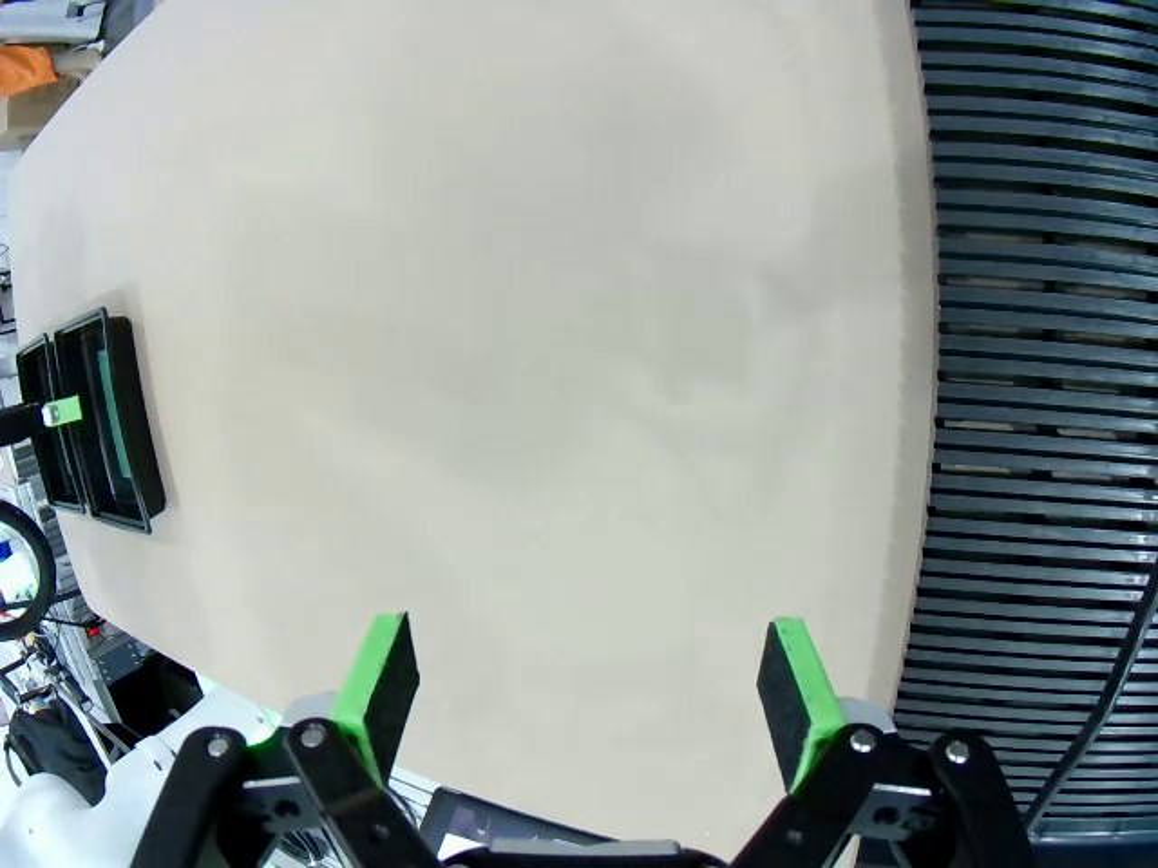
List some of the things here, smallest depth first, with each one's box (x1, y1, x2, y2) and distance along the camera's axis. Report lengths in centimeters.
- black plastic tray: [54, 309, 165, 532], 50.1 cm
- black plastic tray: [16, 335, 85, 512], 55.1 cm

